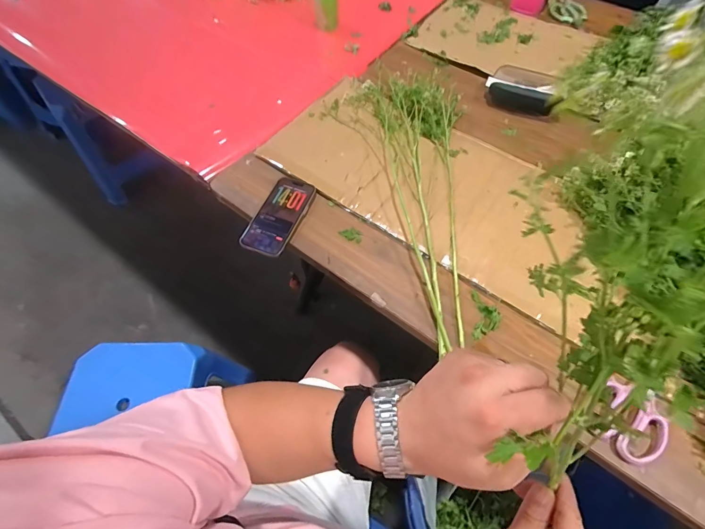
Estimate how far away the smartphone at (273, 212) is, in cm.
65.2
